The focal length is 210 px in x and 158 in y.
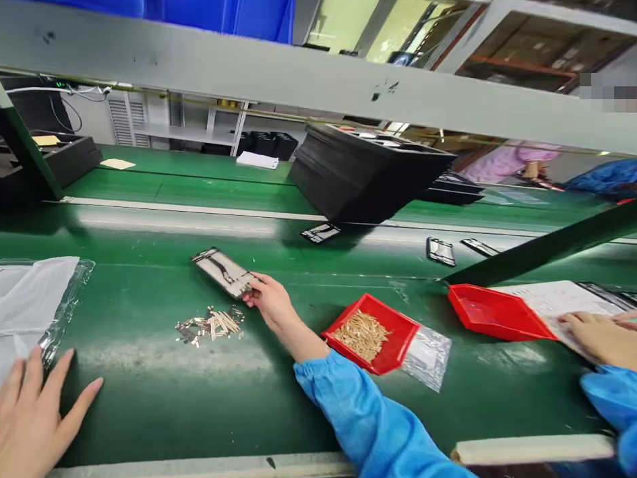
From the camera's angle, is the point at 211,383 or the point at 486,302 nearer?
the point at 211,383

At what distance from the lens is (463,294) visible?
0.74 m

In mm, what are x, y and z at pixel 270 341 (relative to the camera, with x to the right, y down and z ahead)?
(-83, 256, 397)

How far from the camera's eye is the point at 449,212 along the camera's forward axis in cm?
144.1

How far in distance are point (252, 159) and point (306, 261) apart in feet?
2.87

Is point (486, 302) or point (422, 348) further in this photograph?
point (486, 302)

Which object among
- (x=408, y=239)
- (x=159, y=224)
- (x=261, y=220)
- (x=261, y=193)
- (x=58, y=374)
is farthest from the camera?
(x=408, y=239)

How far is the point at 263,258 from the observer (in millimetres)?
575

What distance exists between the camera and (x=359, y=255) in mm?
775

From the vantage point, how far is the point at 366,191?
2.648 ft

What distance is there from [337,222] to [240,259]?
0.46 m

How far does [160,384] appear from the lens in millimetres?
253

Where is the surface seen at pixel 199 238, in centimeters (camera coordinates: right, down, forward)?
(-31.6, -0.1, 52.5)

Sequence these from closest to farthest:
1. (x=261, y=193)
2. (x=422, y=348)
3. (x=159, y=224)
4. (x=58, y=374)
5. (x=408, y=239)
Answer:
(x=58, y=374), (x=159, y=224), (x=422, y=348), (x=261, y=193), (x=408, y=239)

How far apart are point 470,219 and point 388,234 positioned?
0.65m

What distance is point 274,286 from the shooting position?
0.40 m

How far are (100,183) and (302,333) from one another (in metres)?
0.87

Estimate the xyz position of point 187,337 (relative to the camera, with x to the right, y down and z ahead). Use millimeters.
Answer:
(-219, 239, 321)

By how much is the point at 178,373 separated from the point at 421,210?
133.3 cm

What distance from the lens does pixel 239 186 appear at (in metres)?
0.86

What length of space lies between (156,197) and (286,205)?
1.648 feet

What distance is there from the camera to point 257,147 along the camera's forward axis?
87.41 inches
